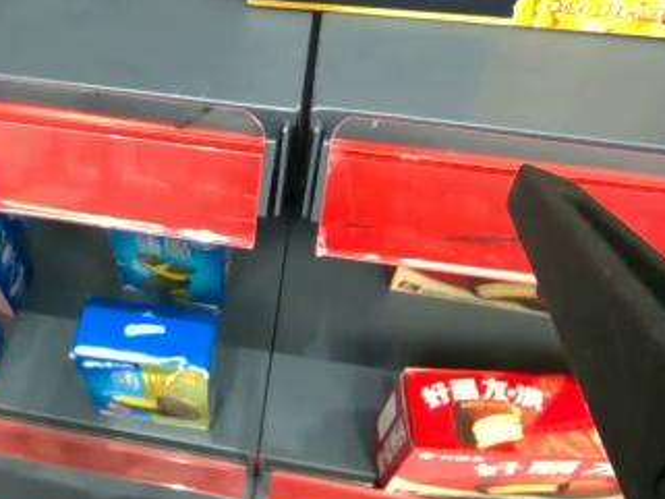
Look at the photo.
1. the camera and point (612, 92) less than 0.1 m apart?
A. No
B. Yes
A
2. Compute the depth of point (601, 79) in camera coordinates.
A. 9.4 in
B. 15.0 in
A
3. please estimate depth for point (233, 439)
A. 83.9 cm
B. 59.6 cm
B
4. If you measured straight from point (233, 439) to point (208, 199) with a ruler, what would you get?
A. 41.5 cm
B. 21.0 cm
A
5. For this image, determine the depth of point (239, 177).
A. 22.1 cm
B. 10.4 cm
A
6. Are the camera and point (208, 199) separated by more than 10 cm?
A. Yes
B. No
A
